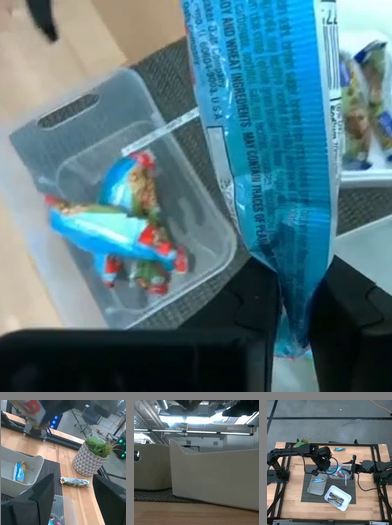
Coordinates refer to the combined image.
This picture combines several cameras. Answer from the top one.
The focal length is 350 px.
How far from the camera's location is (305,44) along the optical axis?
63 mm

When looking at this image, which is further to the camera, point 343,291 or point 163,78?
point 163,78

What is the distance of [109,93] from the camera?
0.41 meters

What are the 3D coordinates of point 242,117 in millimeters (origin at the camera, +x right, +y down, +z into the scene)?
(10, -16, 72)

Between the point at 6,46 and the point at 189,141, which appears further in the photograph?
the point at 6,46

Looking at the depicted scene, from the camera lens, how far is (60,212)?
0.31 meters

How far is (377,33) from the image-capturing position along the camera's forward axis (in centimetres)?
34.4

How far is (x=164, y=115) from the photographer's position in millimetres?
399

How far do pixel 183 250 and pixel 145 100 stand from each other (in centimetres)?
16.9

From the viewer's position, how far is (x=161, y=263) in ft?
1.08

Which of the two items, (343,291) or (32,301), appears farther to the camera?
(32,301)

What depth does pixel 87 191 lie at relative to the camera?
390 millimetres

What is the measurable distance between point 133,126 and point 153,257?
0.517 ft

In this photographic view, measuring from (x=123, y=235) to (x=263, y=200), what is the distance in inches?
9.87

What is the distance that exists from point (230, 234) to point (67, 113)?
0.741 feet

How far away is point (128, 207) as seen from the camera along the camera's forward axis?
322 mm

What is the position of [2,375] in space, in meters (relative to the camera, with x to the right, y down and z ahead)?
(-0.019, 0.018, 0.039)
